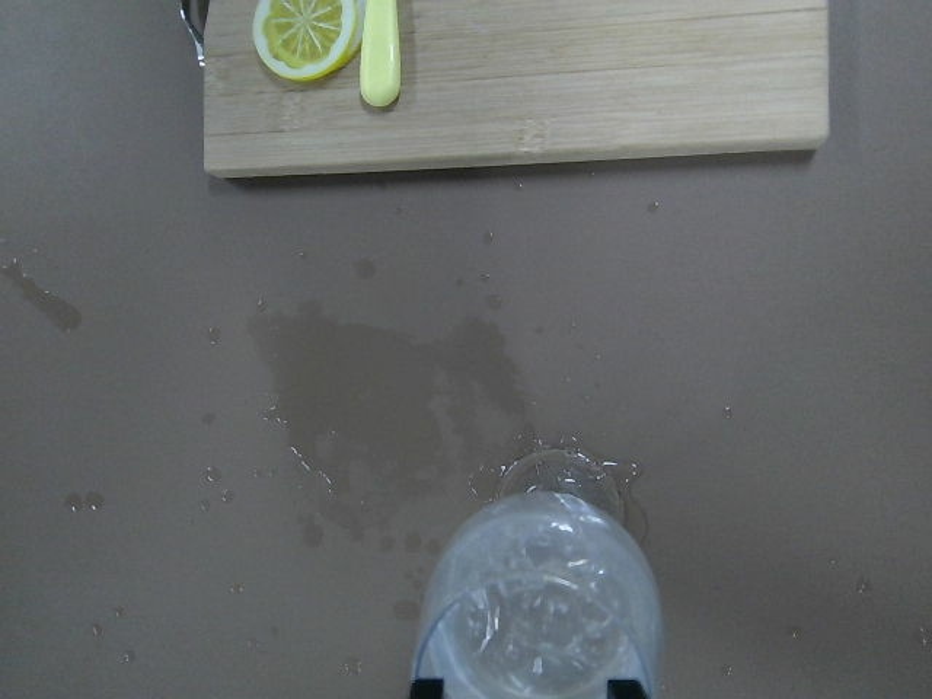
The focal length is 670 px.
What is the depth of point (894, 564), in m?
0.334
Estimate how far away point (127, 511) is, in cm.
40.9
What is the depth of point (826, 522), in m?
0.340
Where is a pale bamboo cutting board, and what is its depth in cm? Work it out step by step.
Location: (510, 80)
Opposite edges: (206, 88), (826, 88)
Size in the image = 826 − 206 = 620 px
Real size ≈ 32.8 cm
Distance = focal length × real size ÷ size in the image = 670 × 32.8 ÷ 620 = 35.4 cm
